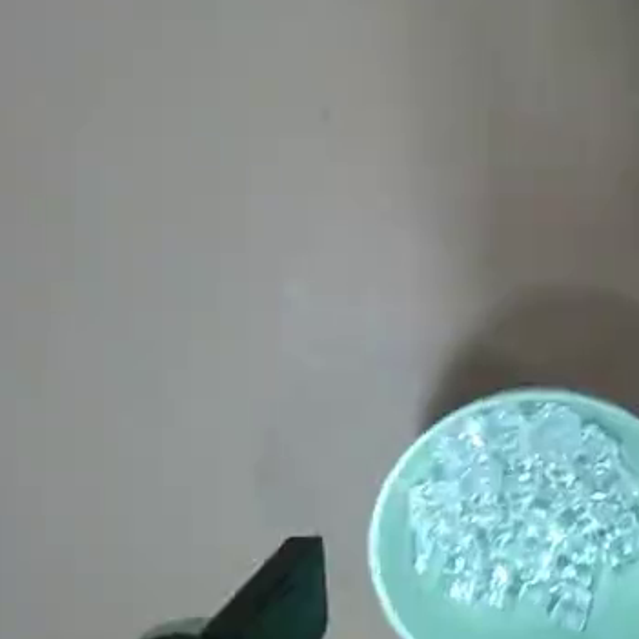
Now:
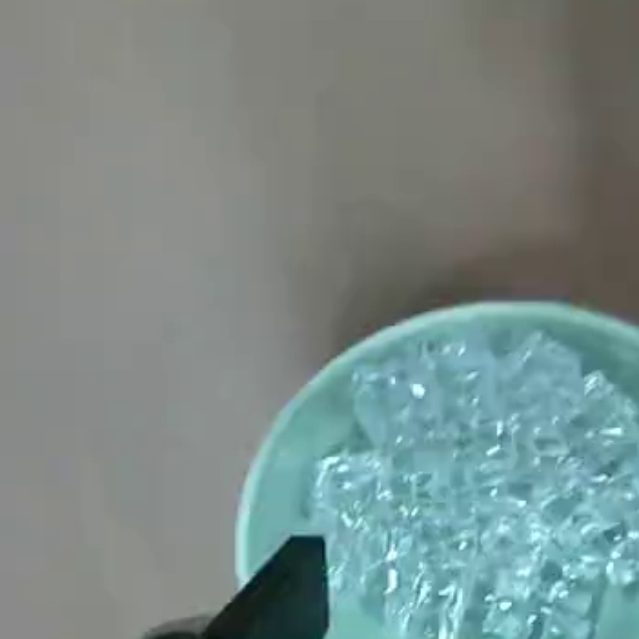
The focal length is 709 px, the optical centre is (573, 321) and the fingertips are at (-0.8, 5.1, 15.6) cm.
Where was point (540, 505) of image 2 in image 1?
[556, 514]
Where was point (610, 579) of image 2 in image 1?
[604, 563]
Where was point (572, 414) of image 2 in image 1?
[576, 453]
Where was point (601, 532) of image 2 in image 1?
[597, 531]
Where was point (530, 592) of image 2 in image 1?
[550, 573]
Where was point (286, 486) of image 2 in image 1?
[396, 504]
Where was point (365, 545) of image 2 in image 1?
[441, 541]
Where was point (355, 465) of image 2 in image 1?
[436, 489]
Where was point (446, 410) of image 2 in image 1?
[495, 453]
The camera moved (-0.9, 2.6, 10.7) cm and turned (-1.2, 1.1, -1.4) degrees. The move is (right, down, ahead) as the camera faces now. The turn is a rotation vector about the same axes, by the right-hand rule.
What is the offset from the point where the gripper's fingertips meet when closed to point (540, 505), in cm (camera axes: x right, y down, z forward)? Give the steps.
In image 1: (556, 514)
Lens distortion: small
Corrected for the turn = (556, 514) rotated by (1.2, -1.1, 1.4) degrees = (538, 498)
Shift in y = 498 − 505 = -7 px, too small to triangulate
Depth ≈ 20.8 cm
Right of the camera = (x − centre x) × depth ÷ focal length = (540 − 573) × 20.8 ÷ 709 = -1.0 cm
Down from the camera = (y − centre y) × depth ÷ focal length = (505 − 321) × 20.8 ÷ 709 = 5.4 cm
From the fingertips = (right, down, depth) − fingertips = (-1.0, 5.4, 20.8) − (-0.8, 5.1, 15.6) = (-0.2, 0.3, 5.2) cm
Between the fingers? no
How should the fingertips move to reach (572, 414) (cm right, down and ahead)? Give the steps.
In image 1: (576, 453)
Lens distortion: small, but the point shifts too little to triangulate reliably
Depth ≈ 20.3 cm
Right of the camera = (x − centre x) × depth ÷ focal length = (572 − 573) × 20.3 ÷ 709 = 0.0 cm
Down from the camera = (y − centre y) × depth ÷ focal length = (414 − 321) × 20.3 ÷ 709 = 2.7 cm
From the fingertips = (right, down, depth) − fingertips = (0.0, 2.7, 20.3) − (-0.8, 5.1, 15.6) = (0.8, -2.4, 4.7) cm
Between the fingers? no
